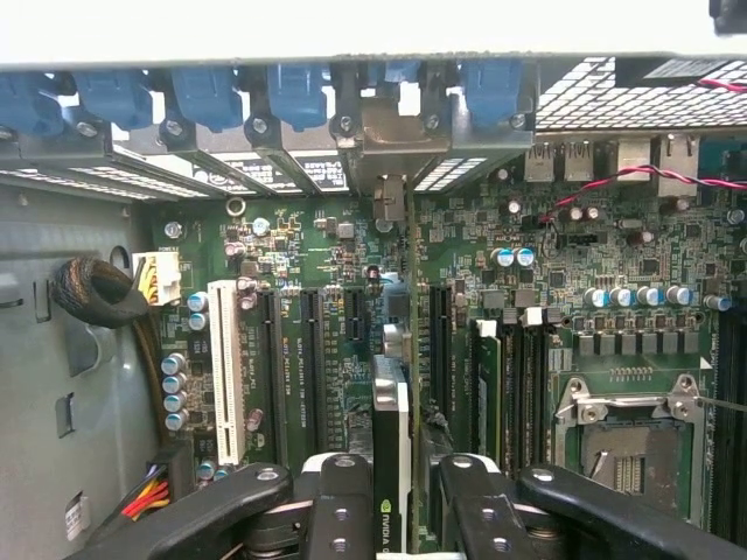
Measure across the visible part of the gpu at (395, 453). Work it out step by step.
Physical size ≈ 1.1 cm
Edge pixels: (374, 453), (410, 453)
Apparent size = 410 - 374 = 36 px
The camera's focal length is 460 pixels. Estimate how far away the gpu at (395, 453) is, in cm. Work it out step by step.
Distance = focal length × physical size / apparent size = 460 × 1.1 / 36 = 14.1 cm
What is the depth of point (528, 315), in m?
0.207
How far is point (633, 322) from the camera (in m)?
0.224
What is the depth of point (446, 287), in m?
0.217
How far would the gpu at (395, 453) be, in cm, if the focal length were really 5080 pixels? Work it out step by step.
Distance = focal length × physical size / apparent size = 5080 × 1.1 / 36 = 155.2 cm
